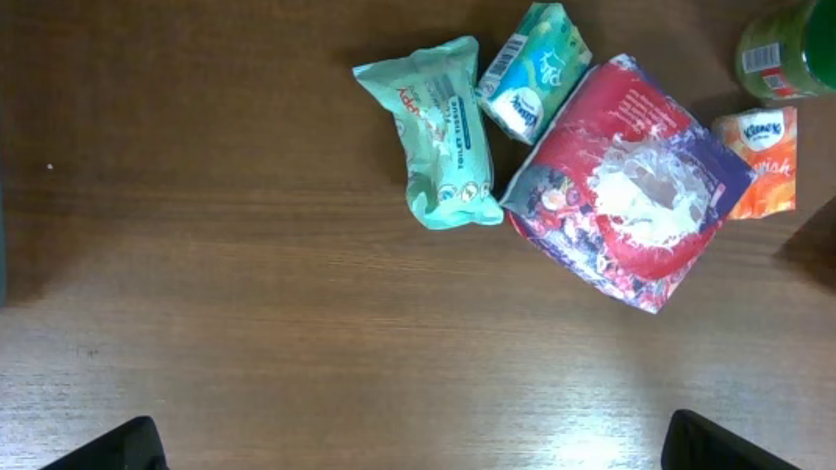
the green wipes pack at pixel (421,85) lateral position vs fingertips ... Right 3 mm
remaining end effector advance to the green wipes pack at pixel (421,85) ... 258 mm
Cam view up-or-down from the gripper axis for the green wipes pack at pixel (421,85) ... Up
